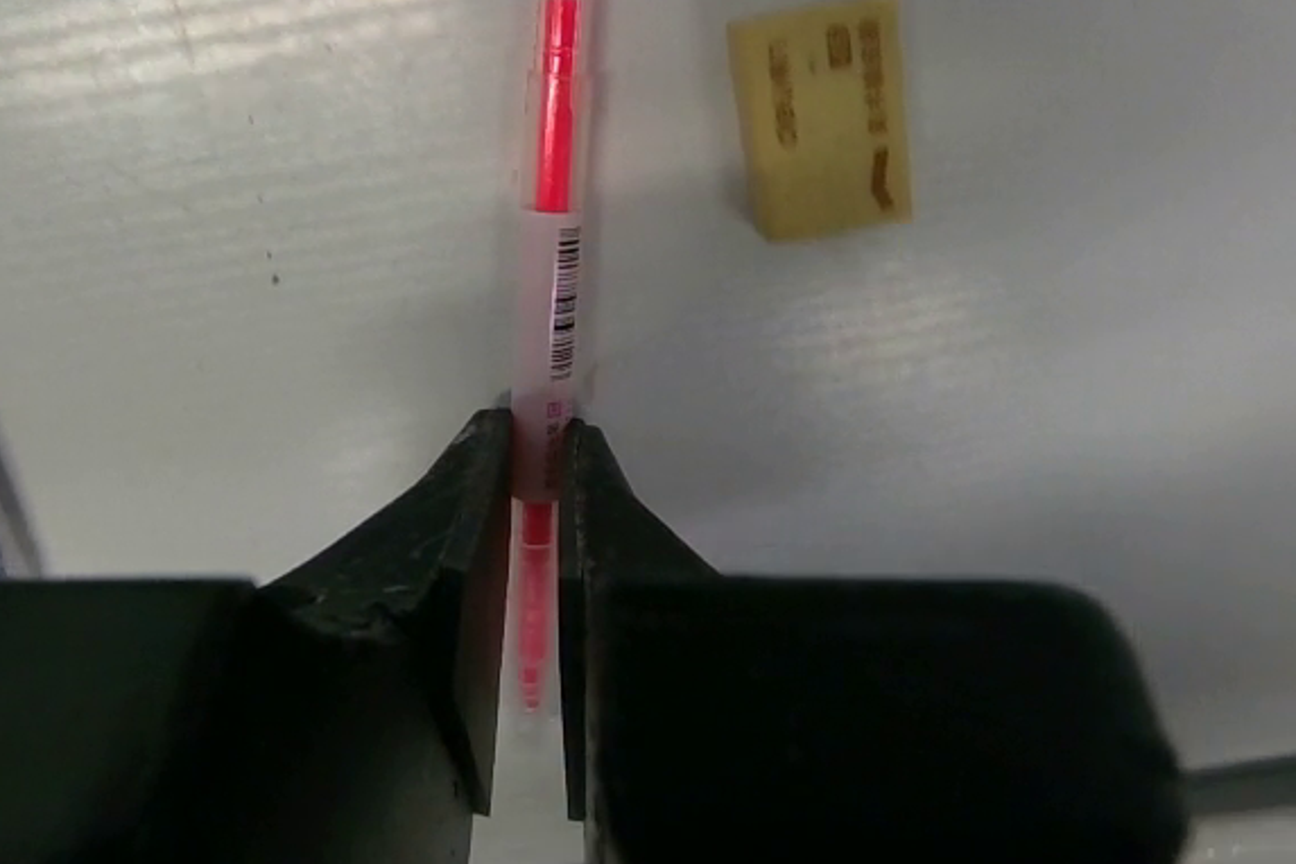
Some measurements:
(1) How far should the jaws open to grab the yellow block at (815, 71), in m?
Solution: Best guess: 0.023 meters.
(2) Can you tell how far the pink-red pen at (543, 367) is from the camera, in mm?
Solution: That's 142 millimeters.
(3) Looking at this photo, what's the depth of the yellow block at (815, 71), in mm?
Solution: That's 124 millimeters.
